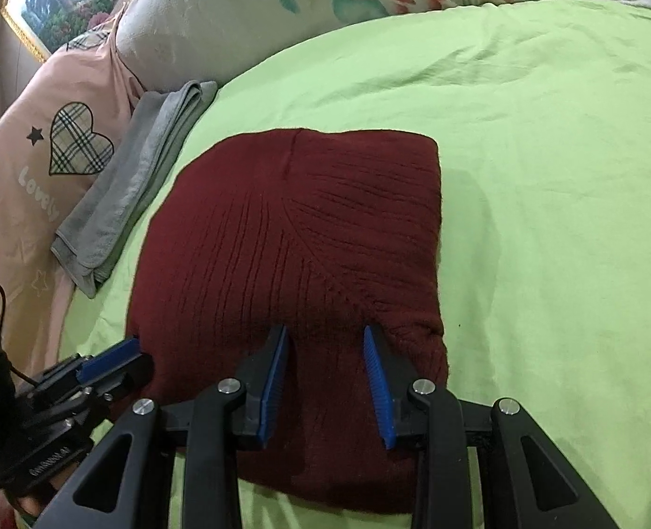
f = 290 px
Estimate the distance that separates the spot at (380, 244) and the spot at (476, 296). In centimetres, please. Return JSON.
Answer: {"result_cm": 6.3}
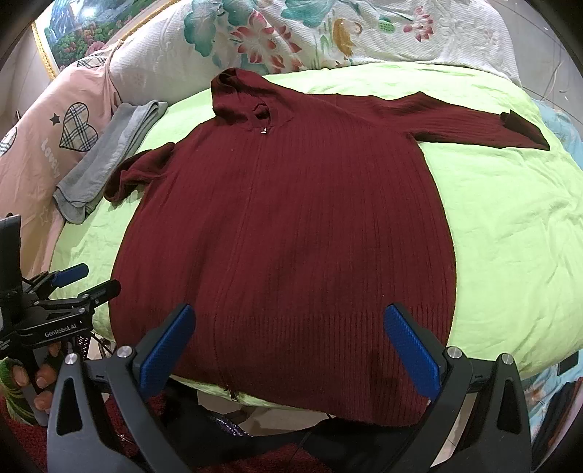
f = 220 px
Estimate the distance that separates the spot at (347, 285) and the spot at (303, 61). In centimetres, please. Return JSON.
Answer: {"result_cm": 63.0}
